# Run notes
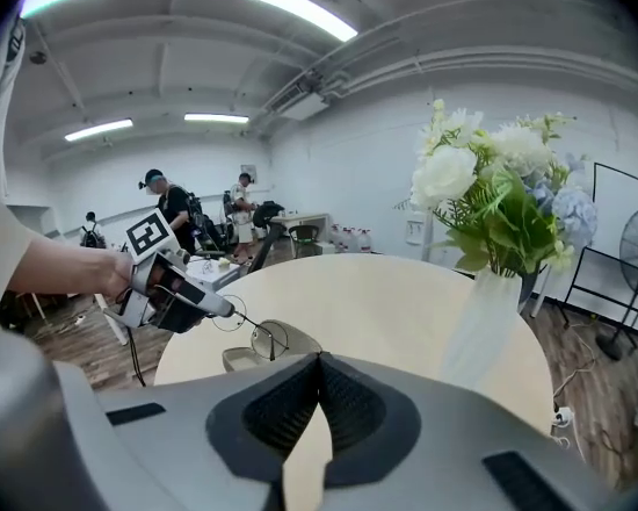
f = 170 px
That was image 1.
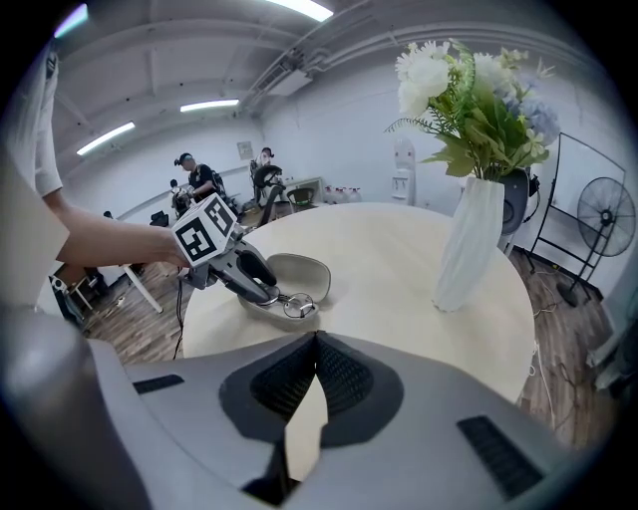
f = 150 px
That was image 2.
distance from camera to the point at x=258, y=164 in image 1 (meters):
4.53
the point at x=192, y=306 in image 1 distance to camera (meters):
0.22
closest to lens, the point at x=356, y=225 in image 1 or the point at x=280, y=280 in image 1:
point at x=280, y=280 in image 1
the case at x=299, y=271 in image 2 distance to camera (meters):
0.32
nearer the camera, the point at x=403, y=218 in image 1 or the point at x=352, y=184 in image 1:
point at x=403, y=218 in image 1
